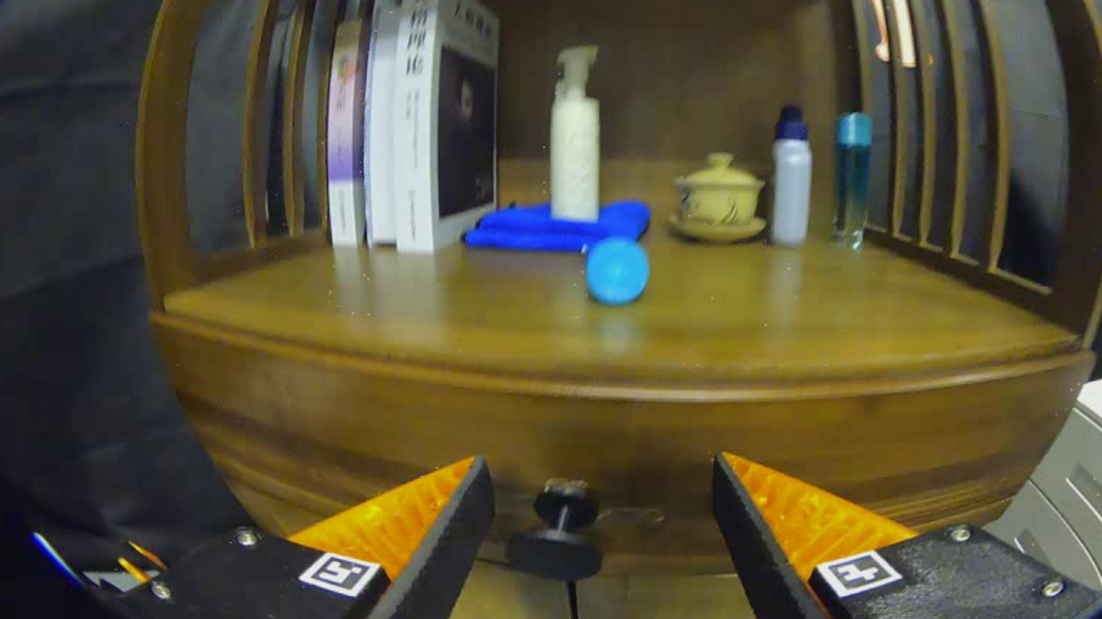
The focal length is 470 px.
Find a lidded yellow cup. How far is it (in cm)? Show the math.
Position in the image: (718, 198)
Endpoints: (679, 198), (758, 198)
Apparent size = 758 - 679 = 79 px
Actual size: about 6.8 cm
Depth = focal length * actual size / apparent size = 470 * 6.8 / 79 = 40.5 cm
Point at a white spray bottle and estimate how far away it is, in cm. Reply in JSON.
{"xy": [575, 139], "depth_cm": 39.1}
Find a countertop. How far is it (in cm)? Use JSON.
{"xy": [675, 313], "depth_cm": 22.6}
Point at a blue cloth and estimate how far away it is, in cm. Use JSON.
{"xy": [553, 225], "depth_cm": 36.9}
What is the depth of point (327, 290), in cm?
25.0
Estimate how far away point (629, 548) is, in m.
0.17
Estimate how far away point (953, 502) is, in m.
0.16
